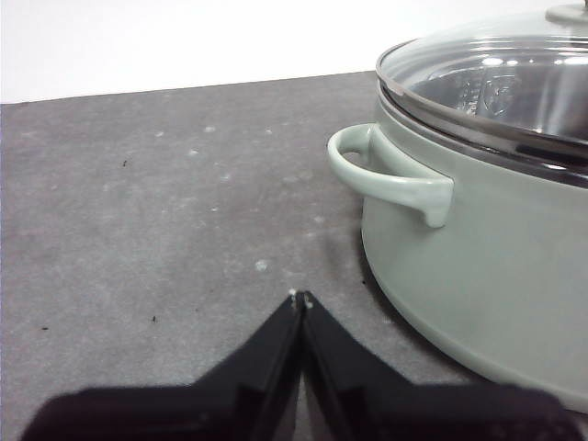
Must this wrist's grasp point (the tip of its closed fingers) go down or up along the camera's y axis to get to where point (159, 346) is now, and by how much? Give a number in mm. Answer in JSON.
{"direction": "down", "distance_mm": 52}

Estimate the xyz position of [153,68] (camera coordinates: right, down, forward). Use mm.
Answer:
(-240, -250, 686)

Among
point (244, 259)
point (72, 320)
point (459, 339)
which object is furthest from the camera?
point (244, 259)

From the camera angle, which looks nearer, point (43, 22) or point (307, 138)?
point (307, 138)

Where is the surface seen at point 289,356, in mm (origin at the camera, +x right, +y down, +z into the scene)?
(-3, 33, 102)

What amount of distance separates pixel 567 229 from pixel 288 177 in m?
0.308

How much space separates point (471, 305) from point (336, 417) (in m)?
0.143

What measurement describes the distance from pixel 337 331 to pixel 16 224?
1.279ft

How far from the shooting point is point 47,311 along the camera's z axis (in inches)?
11.44

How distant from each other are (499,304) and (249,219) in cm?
23.5

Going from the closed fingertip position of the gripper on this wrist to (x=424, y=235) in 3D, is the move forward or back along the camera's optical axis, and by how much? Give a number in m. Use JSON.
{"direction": "forward", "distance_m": 0.069}

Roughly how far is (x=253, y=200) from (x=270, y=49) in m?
0.403

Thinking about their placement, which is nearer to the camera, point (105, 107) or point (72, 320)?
point (72, 320)

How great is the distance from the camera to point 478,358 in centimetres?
21.0

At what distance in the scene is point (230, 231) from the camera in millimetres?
361

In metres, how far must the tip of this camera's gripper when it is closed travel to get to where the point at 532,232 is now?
0.097

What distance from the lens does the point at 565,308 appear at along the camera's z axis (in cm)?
16.9

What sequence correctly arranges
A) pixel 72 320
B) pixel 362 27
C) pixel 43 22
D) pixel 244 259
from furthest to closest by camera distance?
pixel 362 27 > pixel 43 22 > pixel 244 259 > pixel 72 320

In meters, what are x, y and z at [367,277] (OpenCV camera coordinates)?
(0.049, 0.041, 0.306)

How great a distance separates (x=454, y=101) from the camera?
295mm

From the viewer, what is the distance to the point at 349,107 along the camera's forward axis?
60.3 centimetres

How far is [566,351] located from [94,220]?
371mm

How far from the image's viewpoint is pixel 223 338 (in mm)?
266

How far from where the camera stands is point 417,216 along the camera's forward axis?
20.0 cm

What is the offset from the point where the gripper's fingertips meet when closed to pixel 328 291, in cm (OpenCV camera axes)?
(2.0, 2.3, 16.3)

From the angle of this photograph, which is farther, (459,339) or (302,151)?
(302,151)

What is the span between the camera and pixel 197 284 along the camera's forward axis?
12.11 inches
